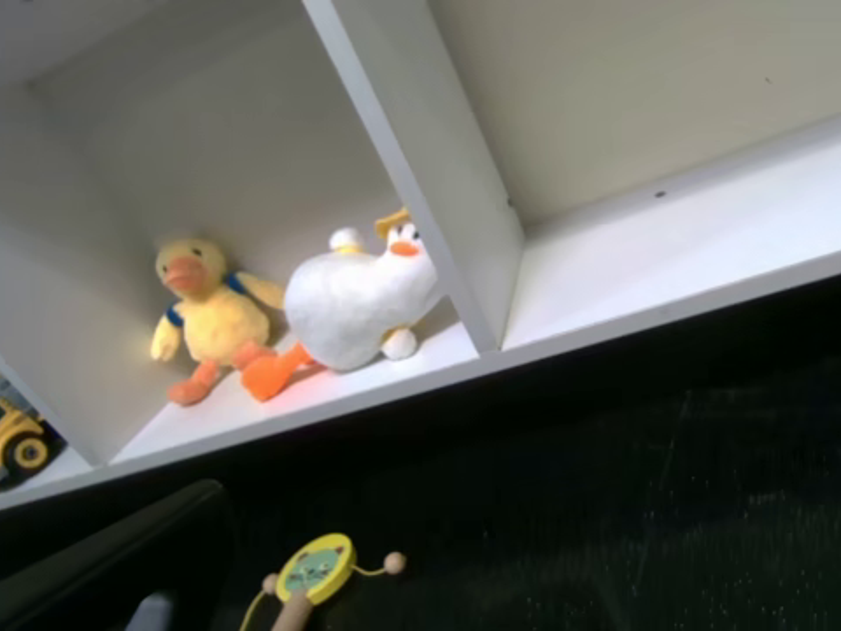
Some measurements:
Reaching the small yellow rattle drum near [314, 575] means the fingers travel 4.6in left, 8.5in down and 6.1in forward.
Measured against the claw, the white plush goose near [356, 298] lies left.
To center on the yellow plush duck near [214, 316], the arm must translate left.
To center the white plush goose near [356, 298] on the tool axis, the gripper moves 3.7in left and 3.0in down.
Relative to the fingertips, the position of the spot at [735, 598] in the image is lower.
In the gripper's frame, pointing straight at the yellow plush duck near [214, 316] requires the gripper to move down.
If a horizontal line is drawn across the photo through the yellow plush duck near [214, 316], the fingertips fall below it.
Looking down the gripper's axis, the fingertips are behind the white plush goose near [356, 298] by 9.4in.
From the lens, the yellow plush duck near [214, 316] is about 17.6in away.
